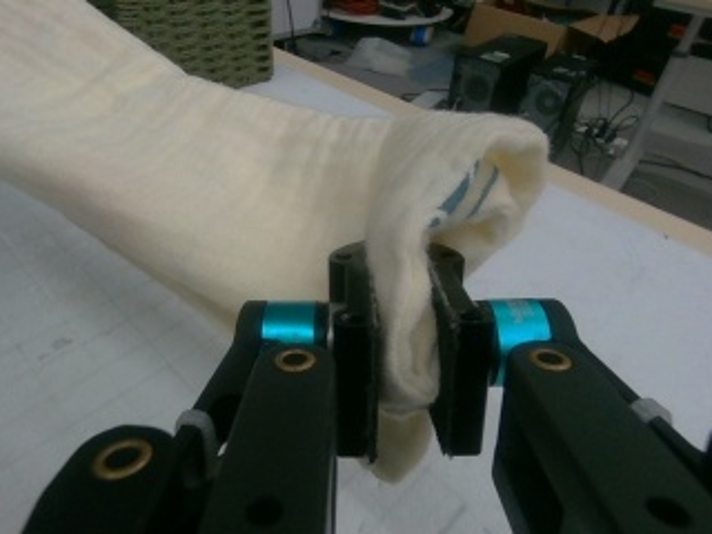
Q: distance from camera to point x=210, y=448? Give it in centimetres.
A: 6.1cm.
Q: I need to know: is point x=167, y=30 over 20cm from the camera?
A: Yes.
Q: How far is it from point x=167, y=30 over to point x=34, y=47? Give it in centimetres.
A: 27.7cm.
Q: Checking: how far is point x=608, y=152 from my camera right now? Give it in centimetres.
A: 192.5cm.
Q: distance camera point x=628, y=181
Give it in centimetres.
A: 180.1cm.
